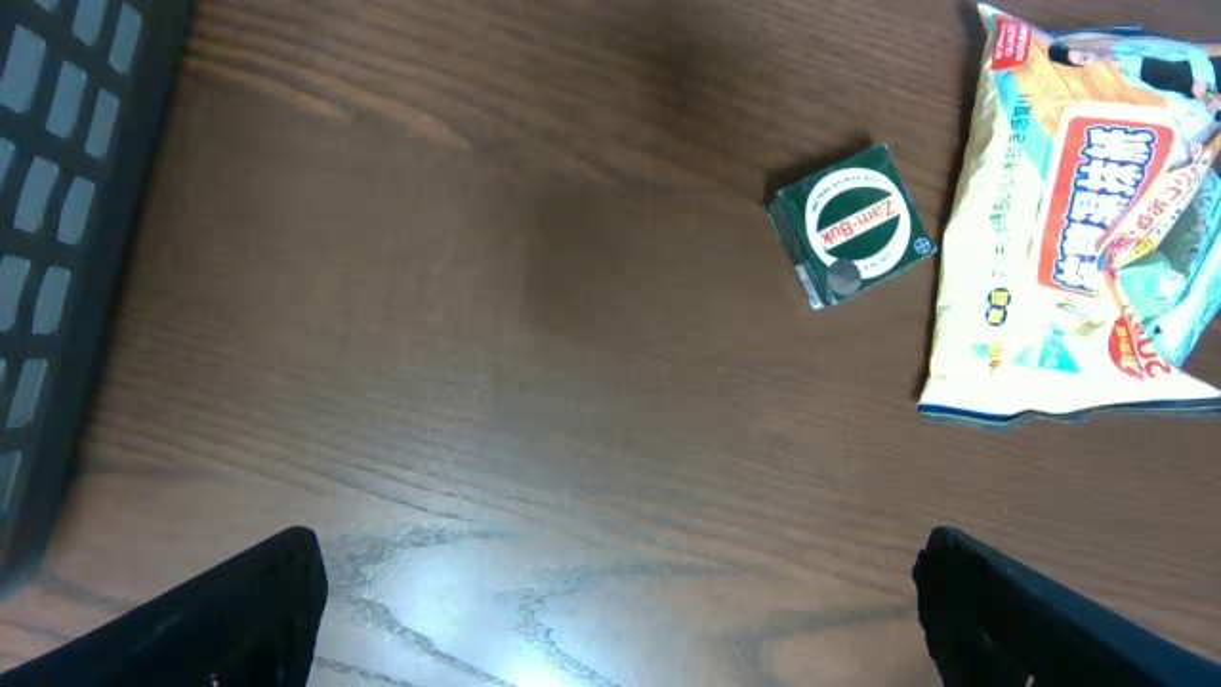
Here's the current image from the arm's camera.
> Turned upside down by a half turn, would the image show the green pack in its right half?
No
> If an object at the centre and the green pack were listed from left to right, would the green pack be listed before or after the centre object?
After
